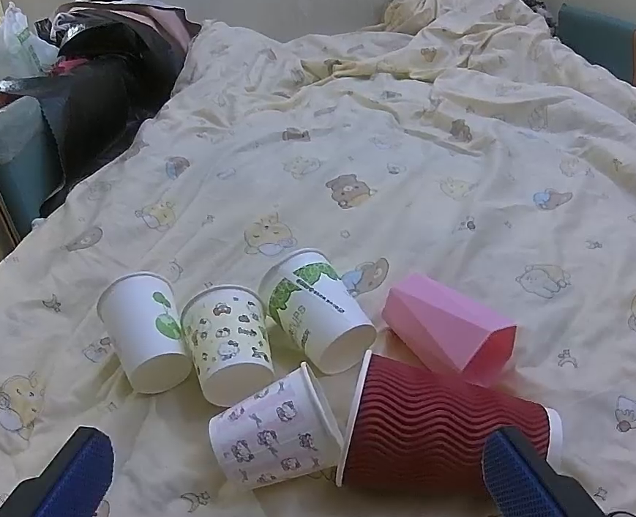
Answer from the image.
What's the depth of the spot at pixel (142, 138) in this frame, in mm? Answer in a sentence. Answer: The depth of the spot at pixel (142, 138) is 743 mm.
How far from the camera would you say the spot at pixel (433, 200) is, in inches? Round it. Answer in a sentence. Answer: Seen from the camera, the spot at pixel (433, 200) lies at a depth of 20 in.
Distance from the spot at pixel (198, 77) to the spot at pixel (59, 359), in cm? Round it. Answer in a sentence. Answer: The straight-line distance between the spot at pixel (59, 359) and the spot at pixel (198, 77) is 89 cm.
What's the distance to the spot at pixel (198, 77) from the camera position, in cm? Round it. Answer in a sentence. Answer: The estimated depth of the spot at pixel (198, 77) from the camera is 106 cm.
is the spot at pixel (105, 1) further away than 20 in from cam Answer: yes
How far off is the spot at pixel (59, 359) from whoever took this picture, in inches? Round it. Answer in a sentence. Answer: In this image, the depth of the spot at pixel (59, 359) is roughly 15 in.
